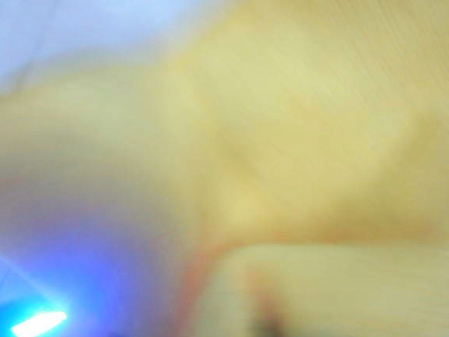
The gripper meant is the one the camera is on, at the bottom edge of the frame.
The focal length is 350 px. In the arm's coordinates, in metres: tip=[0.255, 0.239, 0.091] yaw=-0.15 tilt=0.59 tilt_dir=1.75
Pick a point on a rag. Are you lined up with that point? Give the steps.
Rag: at (293, 141)
Spot straight below the gripper: (237, 281)
Error right in the image ≈ 0.021 m
Error up in the image ≈ 0.056 m
Image right, in the arm's axes = (cos(yaw), sin(yaw)) = (cos(-0.15), sin(-0.15)) = (0.989, -0.149)
Image up, in the arm's axes = (-sin(yaw), cos(yaw)) = (0.149, 0.989)
Move = error right × image right + error up × image up = 0.021 × (0.989, -0.149) + 0.056 × (0.149, 0.989) = (0.029, 0.052) m
Target = tip + move = (0.255, 0.239) + (0.029, 0.052) = (0.284, 0.291) m
Length of the move = √(0.029² + 0.052²) = 0.060 m
Lined up (within 0.02 m)? 0.060 ≥ 0.02, so no
